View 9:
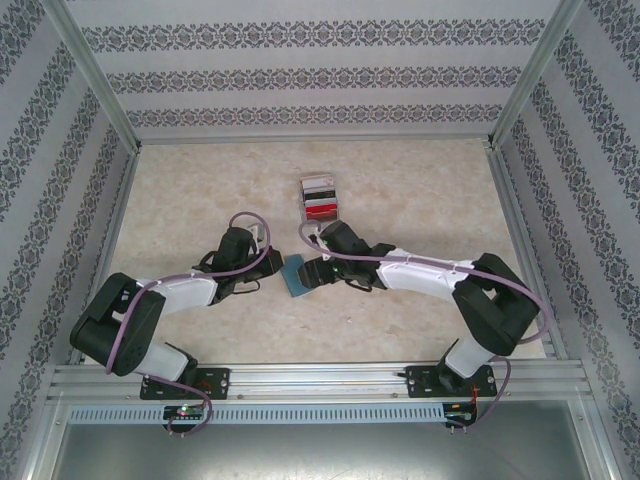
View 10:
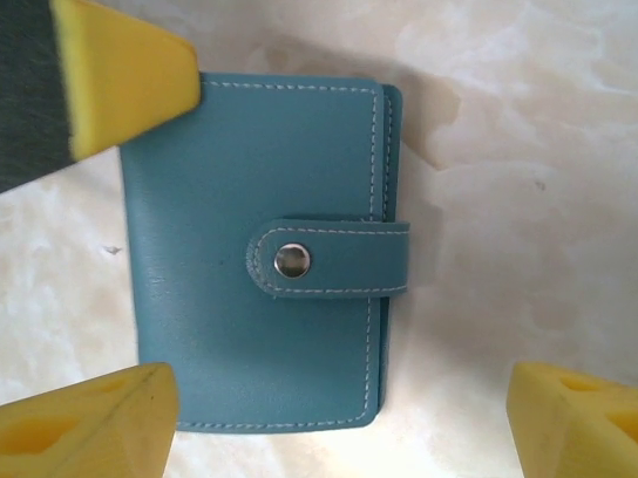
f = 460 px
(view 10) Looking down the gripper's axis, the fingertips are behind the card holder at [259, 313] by 4 cm.
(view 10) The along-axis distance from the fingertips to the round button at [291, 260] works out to 4 cm.
